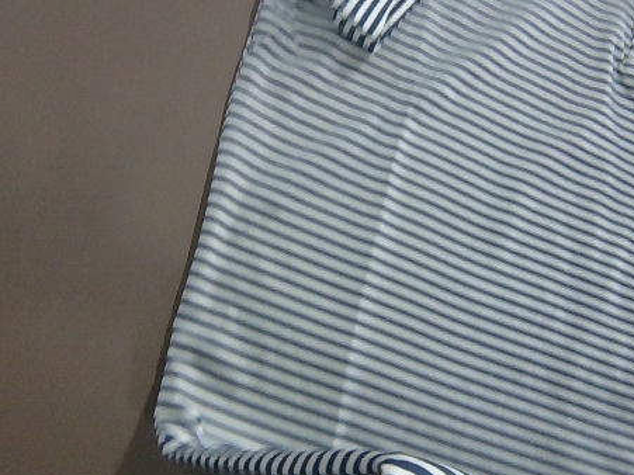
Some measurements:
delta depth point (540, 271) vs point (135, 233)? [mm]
47
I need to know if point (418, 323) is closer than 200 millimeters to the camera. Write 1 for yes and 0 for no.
0
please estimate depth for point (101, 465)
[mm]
283
